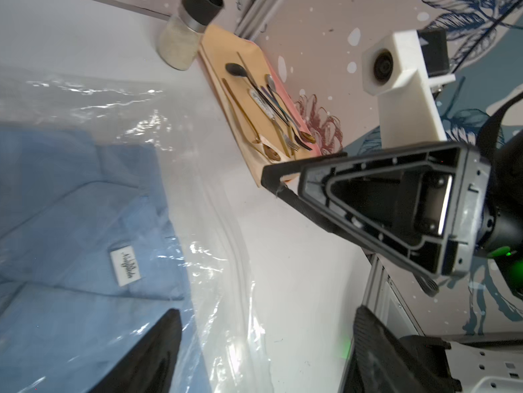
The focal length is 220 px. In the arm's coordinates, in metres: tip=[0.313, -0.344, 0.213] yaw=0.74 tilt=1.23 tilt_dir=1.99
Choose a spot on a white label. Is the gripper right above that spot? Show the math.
White label: at (124, 258)
Spot straight below the gripper: (128, 345)
Offset right in the image ≈ -0.031 m
Offset up in the image ≈ 0.068 m
Image right, in the arm's axes = (cos(yaw), sin(yaw)) = (cos(0.74), sin(0.74)) = (0.738, 0.674)
Image up, in the arm's axes = (-sin(yaw), cos(yaw)) = (-0.674, 0.738)
Move = offset right × image right + offset up × image up = -0.031 × (0.738, 0.674) + 0.068 × (-0.674, 0.738) = (-0.069, 0.029) m
Target = tip + move = (0.313, -0.344) + (-0.069, 0.029) = (0.244, -0.315) m
Length of the move = √((-0.069)² + 0.029²) = 0.075 m
Lined up (within 0.02 m)? 0.075 ≥ 0.02, so no
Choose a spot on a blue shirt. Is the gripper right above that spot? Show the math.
Blue shirt: at (52, 199)
Spot straight below the gripper: (128, 345)
Offset right in the image ≈ -0.105 m
Offset up in the image ≈ 0.099 m
Image right, in the arm's axes = (cos(yaw), sin(yaw)) = (cos(0.74), sin(0.74)) = (0.738, 0.674)
Image up, in the arm's axes = (-sin(yaw), cos(yaw)) = (-0.674, 0.738)
Move = offset right × image right + offset up × image up = -0.105 × (0.738, 0.674) + 0.099 × (-0.674, 0.738) = (-0.144, 0.002) m
Target = tip + move = (0.313, -0.344) + (-0.144, 0.002) = (0.169, -0.342) m
Length of the move = √((-0.144)² + 0.002²) = 0.144 m
Lined up (within 0.02 m)? 0.144 ≥ 0.02, so no
